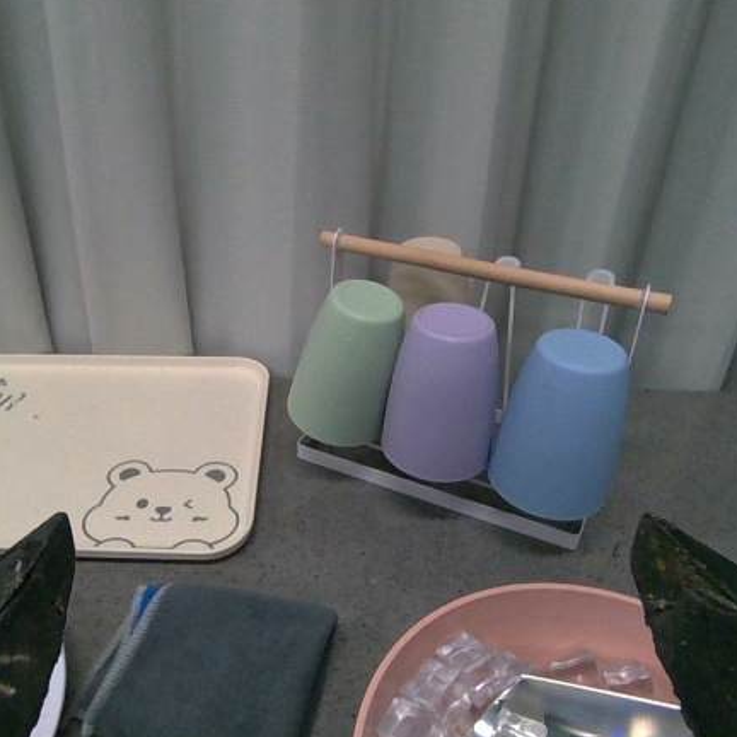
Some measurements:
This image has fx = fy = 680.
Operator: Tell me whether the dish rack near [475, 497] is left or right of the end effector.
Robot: right
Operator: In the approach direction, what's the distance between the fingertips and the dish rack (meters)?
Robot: approximately 0.311 m
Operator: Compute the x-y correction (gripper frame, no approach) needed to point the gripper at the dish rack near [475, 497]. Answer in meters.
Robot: 0.131 m to the right; 0.254 m down
